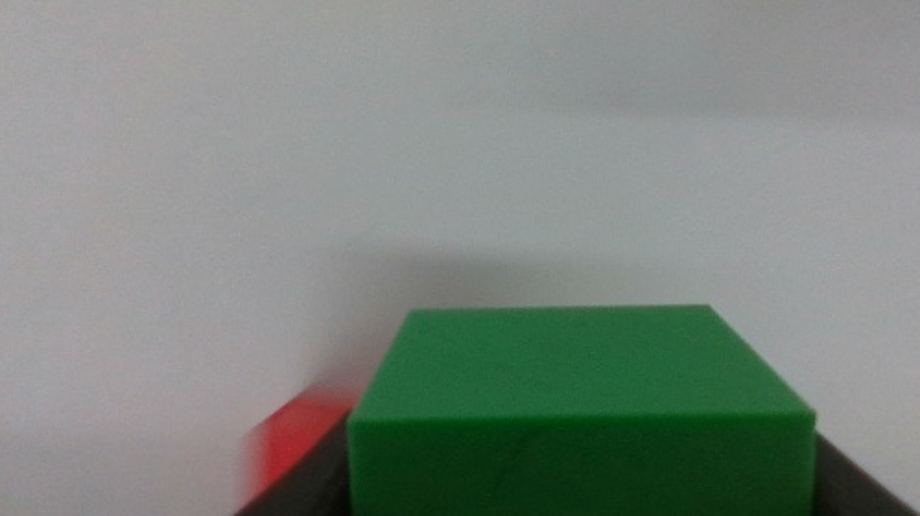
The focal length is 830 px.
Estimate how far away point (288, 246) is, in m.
0.244
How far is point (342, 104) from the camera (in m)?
0.243
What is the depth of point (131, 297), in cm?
24.2
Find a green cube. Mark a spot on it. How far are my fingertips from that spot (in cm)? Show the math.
Where the fingertips would meet: at (566, 483), depth: about 11.9 cm
Green cube: at (583, 437), depth: about 9.4 cm
Forward = object depth - fingertip depth = 9.4 - 11.9 = -2.5 cm
Right of the fingertips: about 0.1 cm
Down from the fingertips: about -1.2 cm
Straight-line distance = sqrt(forward^2 + right^2 + down^2) = sqrt((-2.5)^2 + 0.1^2 + (-1.2)^2) = 2.8 cm
